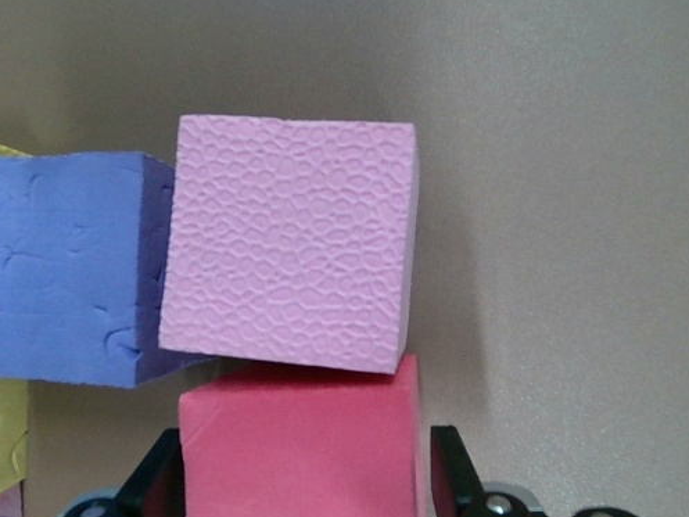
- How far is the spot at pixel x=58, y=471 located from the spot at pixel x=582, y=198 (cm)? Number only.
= 21.3
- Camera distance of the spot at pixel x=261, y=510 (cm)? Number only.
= 12.9
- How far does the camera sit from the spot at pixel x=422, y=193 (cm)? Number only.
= 18.6
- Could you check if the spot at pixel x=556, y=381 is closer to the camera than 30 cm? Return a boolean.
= true
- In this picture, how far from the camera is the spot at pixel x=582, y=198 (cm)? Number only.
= 17.9
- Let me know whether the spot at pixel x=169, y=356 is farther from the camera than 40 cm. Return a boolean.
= false
